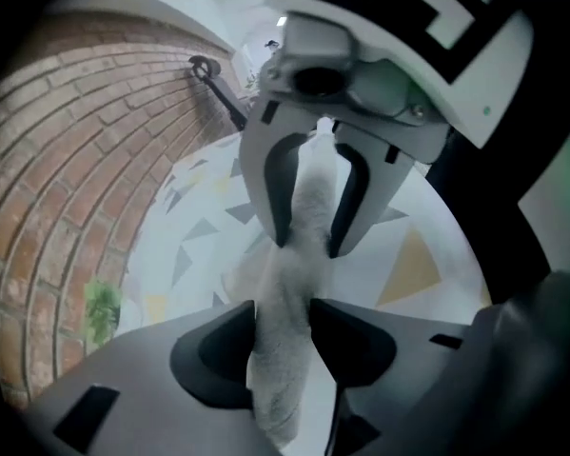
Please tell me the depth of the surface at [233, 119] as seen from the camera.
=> Depth: 0.744 meters.
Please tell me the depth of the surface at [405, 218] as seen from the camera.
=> Depth: 0.147 meters.
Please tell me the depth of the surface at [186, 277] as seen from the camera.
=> Depth: 0.174 meters.
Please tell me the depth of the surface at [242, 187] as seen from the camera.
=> Depth: 0.246 meters.
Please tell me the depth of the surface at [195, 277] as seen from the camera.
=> Depth: 0.172 meters.
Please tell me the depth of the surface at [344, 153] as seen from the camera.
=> Depth: 0.075 meters.
